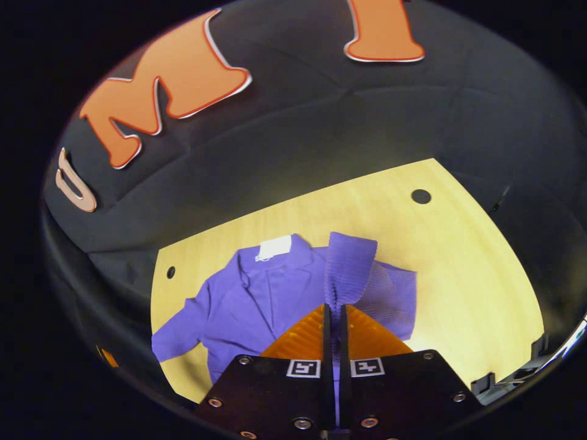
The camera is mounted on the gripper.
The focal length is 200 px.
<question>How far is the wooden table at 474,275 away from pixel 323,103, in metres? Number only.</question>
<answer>0.476</answer>
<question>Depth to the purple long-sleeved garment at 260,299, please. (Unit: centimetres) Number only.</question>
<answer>39.7</answer>
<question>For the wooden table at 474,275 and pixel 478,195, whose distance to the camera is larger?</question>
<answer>pixel 478,195</answer>
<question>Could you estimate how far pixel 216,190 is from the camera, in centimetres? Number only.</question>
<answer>46.7</answer>
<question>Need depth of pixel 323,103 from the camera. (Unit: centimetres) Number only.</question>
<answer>29.3</answer>
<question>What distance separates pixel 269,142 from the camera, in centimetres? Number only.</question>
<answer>36.4</answer>
